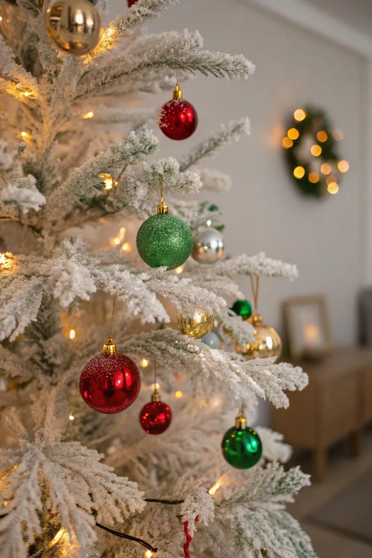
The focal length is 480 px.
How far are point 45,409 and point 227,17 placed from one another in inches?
71.3

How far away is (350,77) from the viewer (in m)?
2.89

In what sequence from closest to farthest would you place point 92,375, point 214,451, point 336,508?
point 92,375, point 214,451, point 336,508

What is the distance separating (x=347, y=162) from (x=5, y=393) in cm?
259

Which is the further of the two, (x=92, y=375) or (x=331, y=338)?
(x=331, y=338)

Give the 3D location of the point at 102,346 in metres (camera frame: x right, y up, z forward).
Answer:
(-0.16, -0.13, 0.93)

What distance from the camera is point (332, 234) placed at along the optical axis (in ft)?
9.27

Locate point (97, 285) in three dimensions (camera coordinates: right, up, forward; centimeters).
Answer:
(-11, -1, 60)

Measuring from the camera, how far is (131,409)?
1.15 meters

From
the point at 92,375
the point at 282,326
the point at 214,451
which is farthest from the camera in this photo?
the point at 282,326

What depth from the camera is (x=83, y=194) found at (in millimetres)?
706

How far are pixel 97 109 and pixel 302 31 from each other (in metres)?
1.94

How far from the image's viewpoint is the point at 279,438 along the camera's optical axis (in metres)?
1.09

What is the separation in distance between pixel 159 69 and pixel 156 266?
0.32m

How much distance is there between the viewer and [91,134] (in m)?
1.02

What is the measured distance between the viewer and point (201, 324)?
769 mm

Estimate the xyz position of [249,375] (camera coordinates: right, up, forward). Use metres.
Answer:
(0.09, -0.14, 0.70)

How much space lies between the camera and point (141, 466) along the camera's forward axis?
3.29 feet

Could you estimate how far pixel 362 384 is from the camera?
100 inches

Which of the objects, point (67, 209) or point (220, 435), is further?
point (220, 435)

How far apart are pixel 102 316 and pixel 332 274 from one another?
204 cm

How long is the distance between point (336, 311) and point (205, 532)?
7.67ft

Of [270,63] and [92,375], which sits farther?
[270,63]
